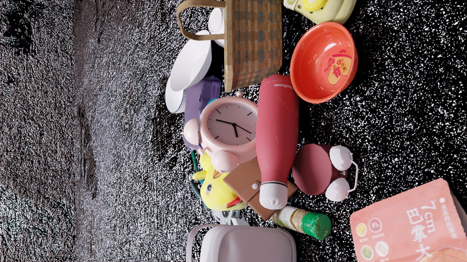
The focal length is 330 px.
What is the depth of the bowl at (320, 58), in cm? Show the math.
Edge pixels: (323, 22), (323, 102)
Real size across the line of sight ≈ 13.1 cm
Size in the image = 102 - 22 = 80 px
Distance from the camera = focal length × real size / size in the image = 330 × 13.1 / 80 = 54.0 cm
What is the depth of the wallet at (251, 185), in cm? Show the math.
Edge pixels: (229, 173), (273, 214)
Real size across the line of sight ≈ 11.4 cm
Size in the image = √((273 - 229)² + (214 - 173)²) = 60 px
Distance from the camera = focal length × real size / size in the image = 330 × 11.4 / 60 = 62.7 cm
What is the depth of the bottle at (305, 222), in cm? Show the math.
Edge pixels: (275, 212), (330, 232)
Real size across the line of sight ≈ 10.2 cm
Size in the image = √((330 - 275)² + (232 - 212)²) = 59 px
Distance from the camera = focal length × real size / size in the image = 330 × 10.2 / 59 = 57.1 cm
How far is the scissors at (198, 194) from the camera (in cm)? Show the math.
Edge pixels: (192, 177), (212, 214)
Real size across the line of sight ≈ 10.8 cm
Size in the image = √((212 - 192)² + (214 - 177)²) = 42 px
Distance from the camera = focal length × real size / size in the image = 330 × 10.8 / 42 = 84.9 cm
